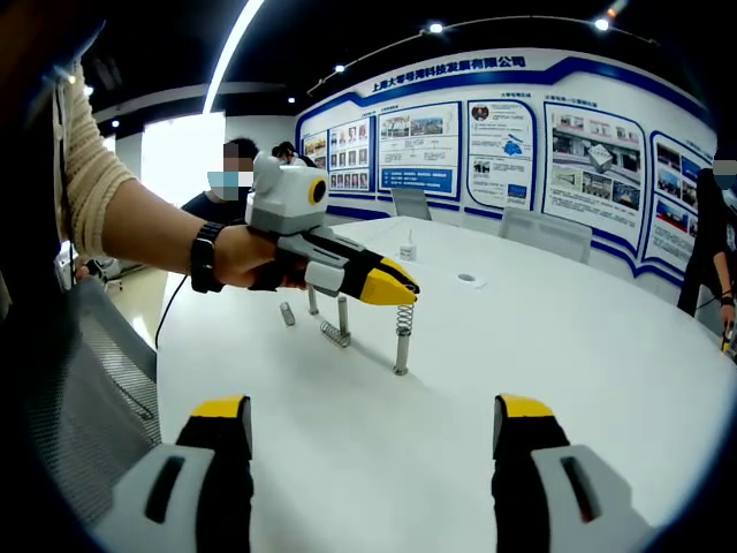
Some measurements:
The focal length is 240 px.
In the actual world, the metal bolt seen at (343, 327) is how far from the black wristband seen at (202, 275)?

18.9 cm

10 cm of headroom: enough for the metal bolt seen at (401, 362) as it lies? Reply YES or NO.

YES

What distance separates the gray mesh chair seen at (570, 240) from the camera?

73.2 cm

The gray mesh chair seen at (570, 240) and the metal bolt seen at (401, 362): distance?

94.4 cm

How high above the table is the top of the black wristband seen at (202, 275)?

16.4 cm

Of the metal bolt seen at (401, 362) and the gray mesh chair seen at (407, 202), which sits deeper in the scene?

the gray mesh chair

